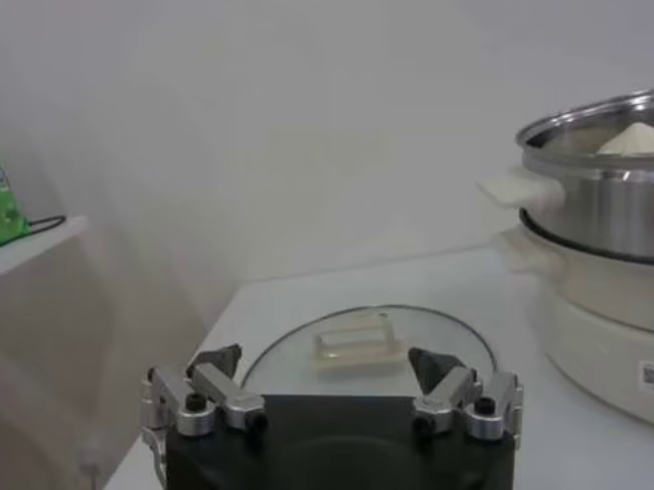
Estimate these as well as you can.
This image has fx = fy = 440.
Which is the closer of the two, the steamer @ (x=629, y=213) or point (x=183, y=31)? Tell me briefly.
Closer: the steamer @ (x=629, y=213)

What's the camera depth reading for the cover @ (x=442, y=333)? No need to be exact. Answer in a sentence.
I'd estimate 53 cm.

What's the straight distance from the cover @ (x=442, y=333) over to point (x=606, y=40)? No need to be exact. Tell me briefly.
Close to 45 cm.

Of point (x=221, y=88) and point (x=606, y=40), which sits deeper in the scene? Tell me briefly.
Point (x=221, y=88).

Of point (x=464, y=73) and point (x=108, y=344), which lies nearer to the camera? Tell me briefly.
point (x=464, y=73)

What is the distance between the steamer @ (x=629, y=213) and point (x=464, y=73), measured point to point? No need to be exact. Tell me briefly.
About 40 cm apart.

